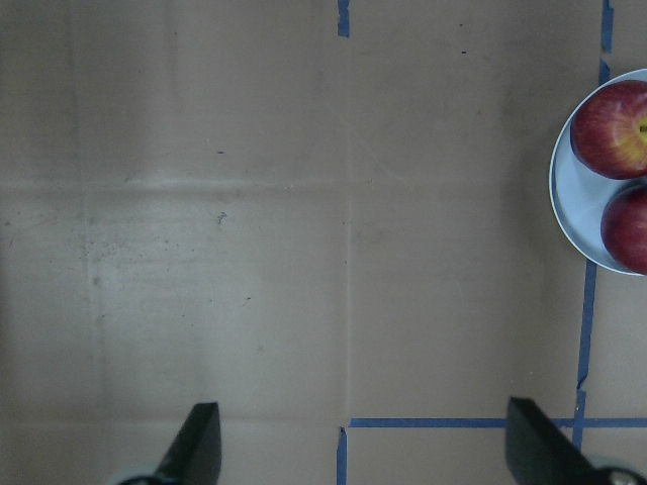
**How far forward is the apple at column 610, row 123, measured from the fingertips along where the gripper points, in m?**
0.214 m

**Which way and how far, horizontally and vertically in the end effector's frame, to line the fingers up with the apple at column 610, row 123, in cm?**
20.4 cm to the right, 12.9 cm up

